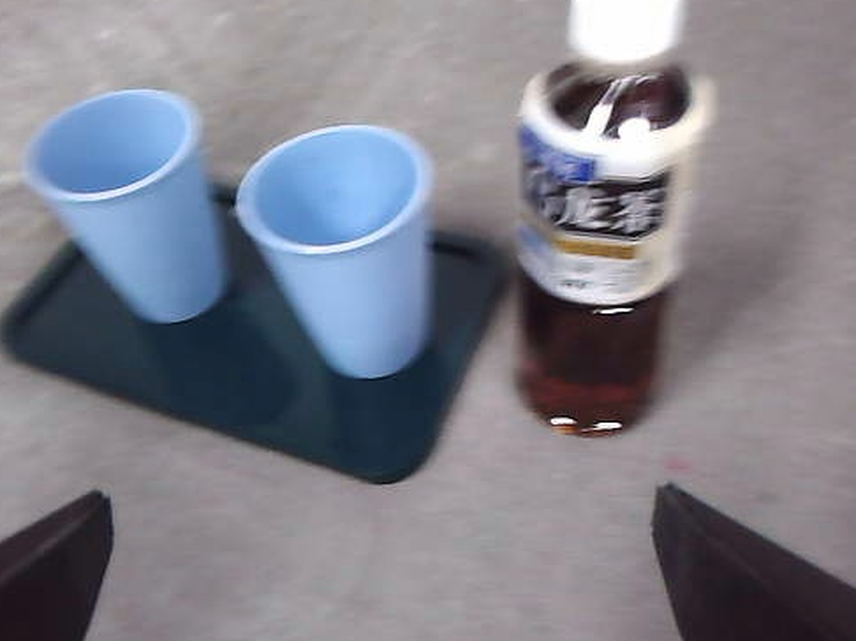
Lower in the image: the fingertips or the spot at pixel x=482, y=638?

The spot at pixel x=482, y=638.

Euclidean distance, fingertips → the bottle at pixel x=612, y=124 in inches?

7 inches.

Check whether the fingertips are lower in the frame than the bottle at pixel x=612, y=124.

Yes.

